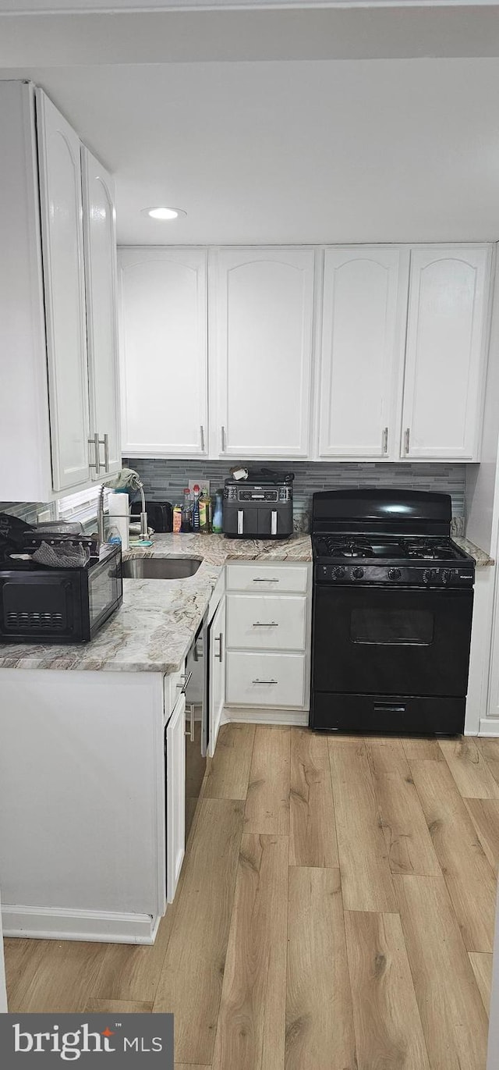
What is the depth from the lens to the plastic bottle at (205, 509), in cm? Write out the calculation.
Edges: (205, 490), (205, 533)
Physical span across the view: about 23.6 cm
Span in the image = 533 - 490 = 43 px
Focal length: about 690 px
Depth = focal length * physical span / span in the image = 690 * 23.6 / 43 = 378.7 cm
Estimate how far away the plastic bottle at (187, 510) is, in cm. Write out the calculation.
Edges: (187, 487), (186, 532)
Physical span across the view: about 25.3 cm
Span in the image = sqrt((187 - 186)^2 + (532 - 487)^2) = 45 px
Depth = focal length * physical span / span in the image = 690 * 25.3 / 45 = 387.9 cm
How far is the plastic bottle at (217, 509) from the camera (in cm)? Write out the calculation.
Edges: (218, 490), (218, 534)
Physical span across the view: about 23.7 cm
Span in the image = 534 - 490 = 44 px
Depth = focal length * physical span / span in the image = 690 * 23.7 / 44 = 371.7 cm
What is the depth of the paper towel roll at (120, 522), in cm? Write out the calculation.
Edges: (119, 492), (123, 552)
Physical span across the view: about 28.5 cm
Span in the image = sqrt((123 - 119)^2 + (552 - 492)^2) = 60 px
Depth = focal length * physical span / span in the image = 690 * 28.5 / 60 = 327.8 cm
